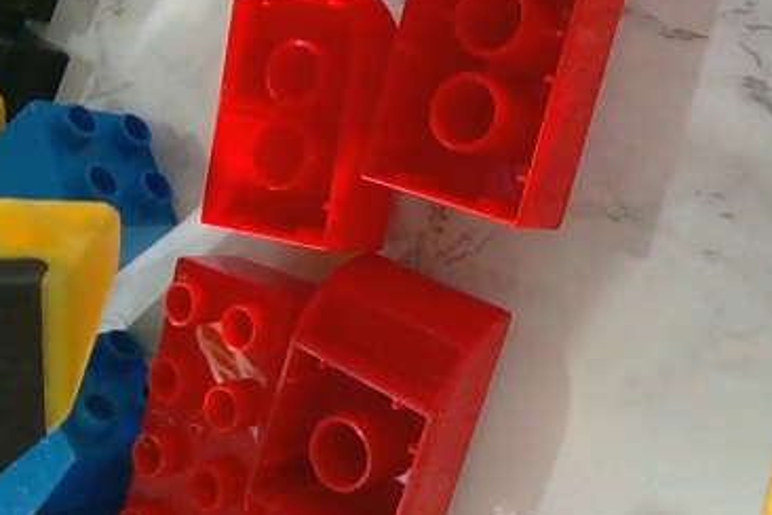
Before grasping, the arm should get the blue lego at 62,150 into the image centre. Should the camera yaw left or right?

left

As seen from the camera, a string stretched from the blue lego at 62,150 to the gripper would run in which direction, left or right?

right

